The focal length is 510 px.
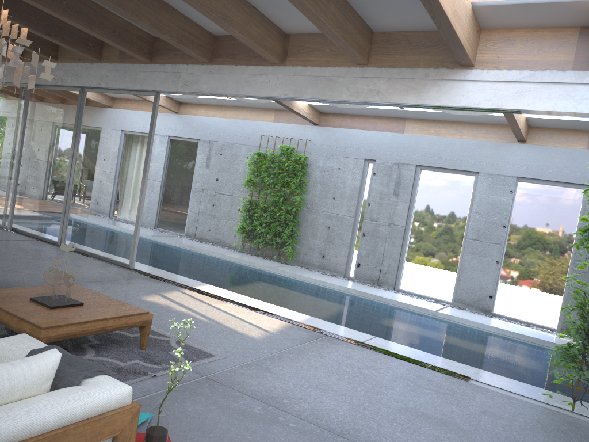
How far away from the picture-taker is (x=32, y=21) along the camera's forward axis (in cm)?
718

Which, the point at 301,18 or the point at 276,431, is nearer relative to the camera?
the point at 276,431

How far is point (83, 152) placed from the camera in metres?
8.60

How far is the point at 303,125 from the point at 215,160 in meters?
2.55

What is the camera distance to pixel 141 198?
7812 mm

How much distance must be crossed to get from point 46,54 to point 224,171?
473 centimetres

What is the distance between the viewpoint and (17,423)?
6.67 feet

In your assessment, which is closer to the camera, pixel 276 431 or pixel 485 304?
pixel 276 431

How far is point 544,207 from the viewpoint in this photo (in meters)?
8.71

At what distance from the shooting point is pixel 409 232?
991 cm

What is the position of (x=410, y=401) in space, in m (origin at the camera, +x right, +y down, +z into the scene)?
(0.98, 1.53, 4.33)

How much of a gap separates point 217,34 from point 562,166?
19.6 ft

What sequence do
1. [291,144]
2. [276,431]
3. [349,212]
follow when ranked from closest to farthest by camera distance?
[276,431] < [349,212] < [291,144]

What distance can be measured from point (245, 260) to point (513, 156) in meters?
5.51

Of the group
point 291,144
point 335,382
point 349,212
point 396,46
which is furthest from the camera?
point 291,144

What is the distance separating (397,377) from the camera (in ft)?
16.0

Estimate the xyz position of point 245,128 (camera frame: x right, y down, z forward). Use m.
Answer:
(-1.14, -2.17, 12.01)

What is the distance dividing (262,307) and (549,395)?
354cm

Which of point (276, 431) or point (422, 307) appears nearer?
point (276, 431)

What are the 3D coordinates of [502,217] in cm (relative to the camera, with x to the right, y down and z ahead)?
(366, -6, 898)

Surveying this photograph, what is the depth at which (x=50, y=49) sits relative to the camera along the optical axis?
868cm

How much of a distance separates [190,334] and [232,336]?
0.44 meters

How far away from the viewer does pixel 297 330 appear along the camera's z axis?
5958 mm
